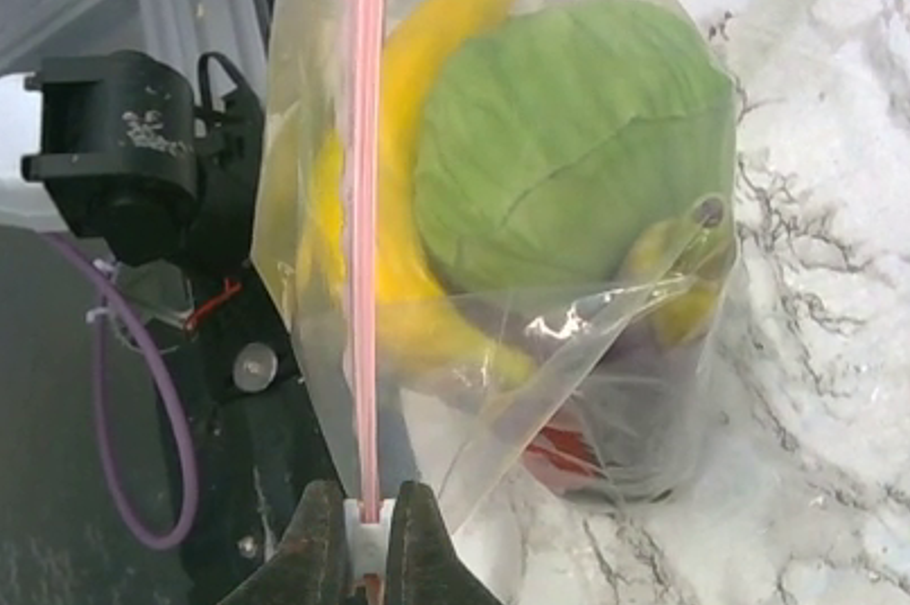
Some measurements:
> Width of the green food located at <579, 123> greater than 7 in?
no
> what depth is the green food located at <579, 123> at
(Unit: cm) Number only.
23.4
